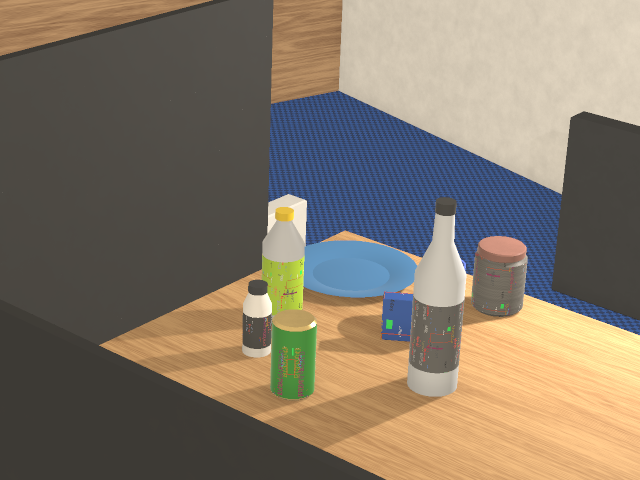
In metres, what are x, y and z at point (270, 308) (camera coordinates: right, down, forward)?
(-0.076, 0.106, 2.308)

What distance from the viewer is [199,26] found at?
2616 millimetres

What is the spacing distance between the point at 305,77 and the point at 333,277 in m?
3.83

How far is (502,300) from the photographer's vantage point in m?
2.47

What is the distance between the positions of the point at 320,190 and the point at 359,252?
2.75 metres

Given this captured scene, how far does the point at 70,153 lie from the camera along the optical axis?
8.066 ft

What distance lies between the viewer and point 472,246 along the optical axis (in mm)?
5018

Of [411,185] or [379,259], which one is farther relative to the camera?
[411,185]

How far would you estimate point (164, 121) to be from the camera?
2.62 meters

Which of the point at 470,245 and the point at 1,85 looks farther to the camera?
the point at 470,245

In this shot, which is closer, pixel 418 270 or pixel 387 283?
pixel 418 270

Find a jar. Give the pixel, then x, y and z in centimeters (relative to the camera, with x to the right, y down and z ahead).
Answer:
[499,276], at (29.4, 6.0, 245.2)

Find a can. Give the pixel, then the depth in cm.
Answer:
(293, 354), 217.4 cm

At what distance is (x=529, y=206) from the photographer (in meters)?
5.36

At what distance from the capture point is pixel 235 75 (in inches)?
107.49

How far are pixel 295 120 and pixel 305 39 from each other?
39.3cm

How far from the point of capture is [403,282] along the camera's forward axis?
2.56m

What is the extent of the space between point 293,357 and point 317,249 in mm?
526

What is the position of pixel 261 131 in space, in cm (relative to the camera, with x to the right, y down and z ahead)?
(-11.1, -20.6, 283.7)
